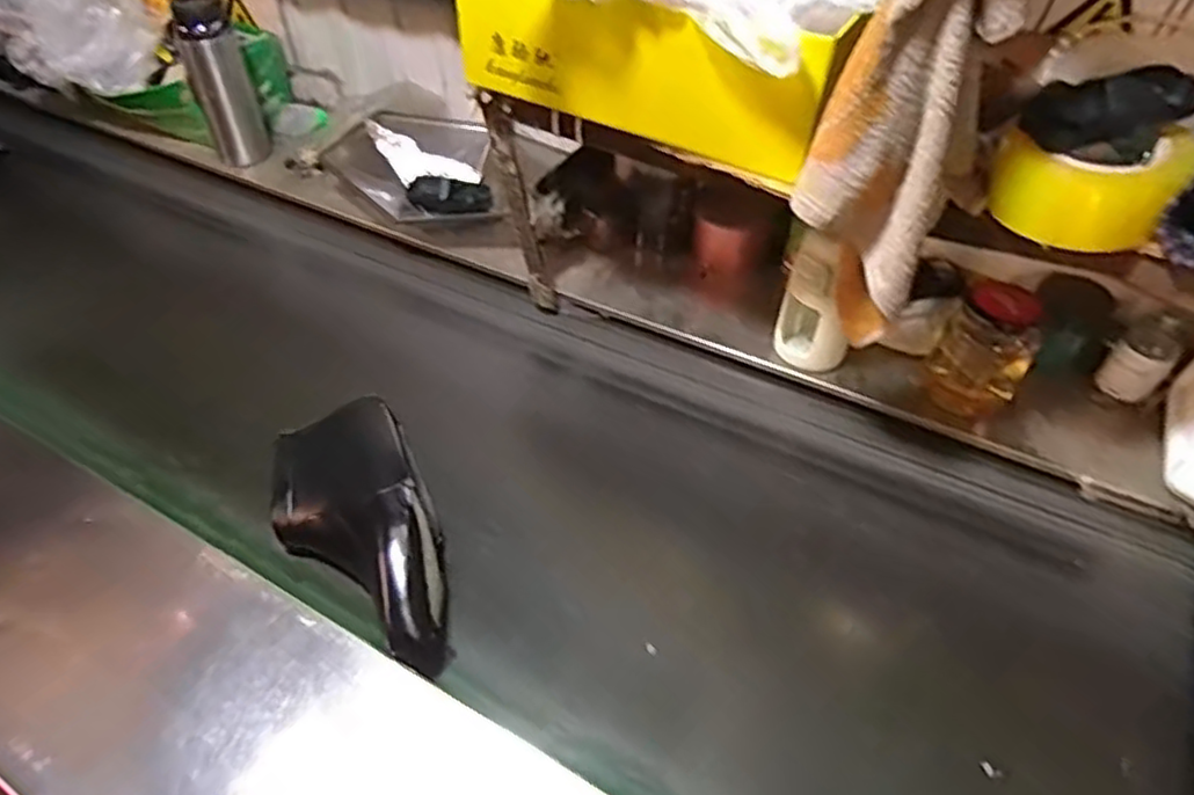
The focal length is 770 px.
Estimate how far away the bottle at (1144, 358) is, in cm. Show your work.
Endpoints: (1105, 395), (1179, 320)
Actual size ≈ 10.5 cm
Size in pixels = √((1179 − 1105)² + (395 − 320)²) = 105 px
Depth = focal length × actual size ÷ size in pixels = 770 × 10.5 ÷ 105 = 77.0 cm
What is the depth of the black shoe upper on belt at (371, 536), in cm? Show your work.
Endpoints: (326, 415), (436, 679)
Actual size ≈ 25.7 cm
Size in pixels = √((436 − 326)² + (679 − 415)²) = 286 px
Depth = focal length × actual size ÷ size in pixels = 770 × 25.7 ÷ 286 = 69.2 cm
